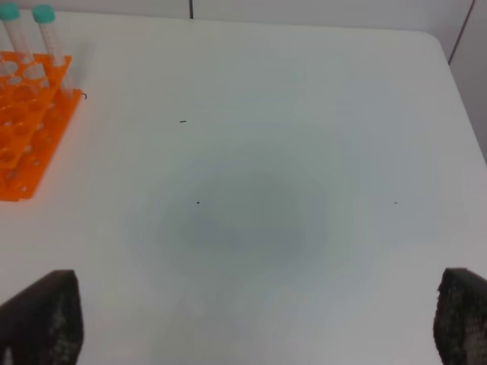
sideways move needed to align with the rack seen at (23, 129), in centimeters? left 22.1 centimeters
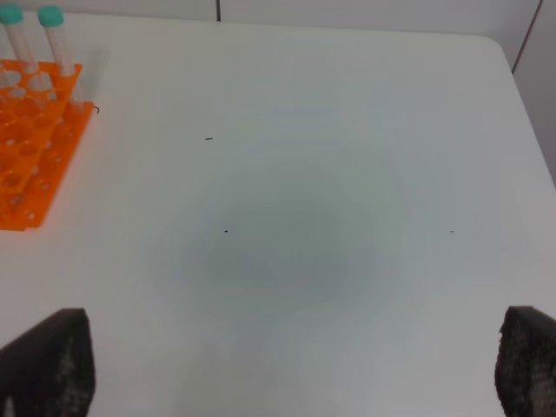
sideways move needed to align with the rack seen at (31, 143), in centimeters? left 21.8 centimeters
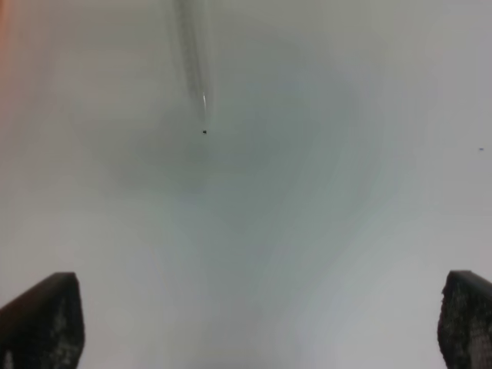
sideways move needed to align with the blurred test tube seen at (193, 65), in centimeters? left 4.2 centimeters
